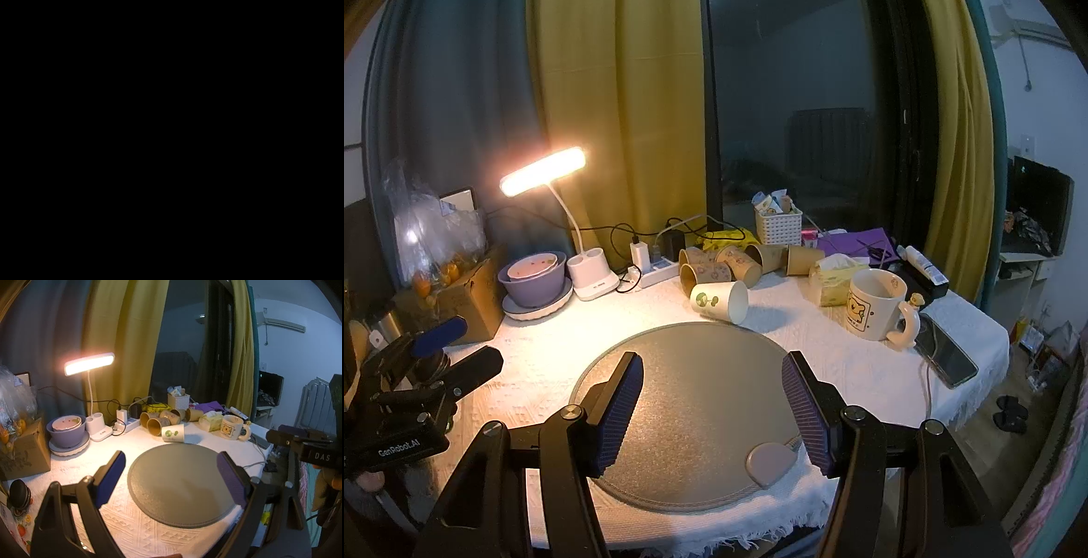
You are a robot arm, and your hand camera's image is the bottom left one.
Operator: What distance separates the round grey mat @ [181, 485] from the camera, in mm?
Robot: approximately 296 mm
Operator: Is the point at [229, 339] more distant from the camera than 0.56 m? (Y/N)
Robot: Y
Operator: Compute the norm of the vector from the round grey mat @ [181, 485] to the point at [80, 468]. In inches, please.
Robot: approximately 11.5 in
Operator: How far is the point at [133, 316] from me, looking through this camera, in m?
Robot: approximately 0.408 m
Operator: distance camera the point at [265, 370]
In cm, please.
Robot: approximately 157.1 cm
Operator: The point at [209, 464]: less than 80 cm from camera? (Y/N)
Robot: Y
